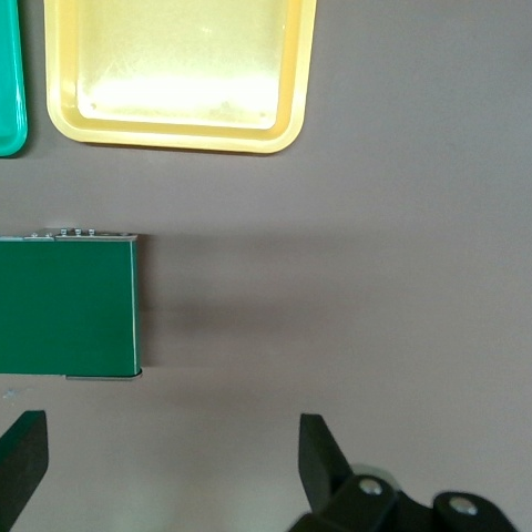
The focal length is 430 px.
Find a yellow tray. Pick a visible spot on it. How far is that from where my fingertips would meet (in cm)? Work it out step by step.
Where the fingertips would meet: at (177, 423), depth ≈ 16.4 cm
Yellow tray: at (198, 74), depth ≈ 45.6 cm
Forward = object depth - fingertip depth = 45.6 - 16.4 = 29.2 cm
Right of the fingertips ≈ 0.4 cm
Down from the fingertips ≈ -26.6 cm
Total distance = sqrt(forward^2 + right^2 + down^2) = sqrt(29.2^2 + 0.4^2 + (-26.6)^2) = 39.5 cm
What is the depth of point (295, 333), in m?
0.524
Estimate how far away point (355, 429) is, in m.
0.555
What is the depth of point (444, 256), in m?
0.497
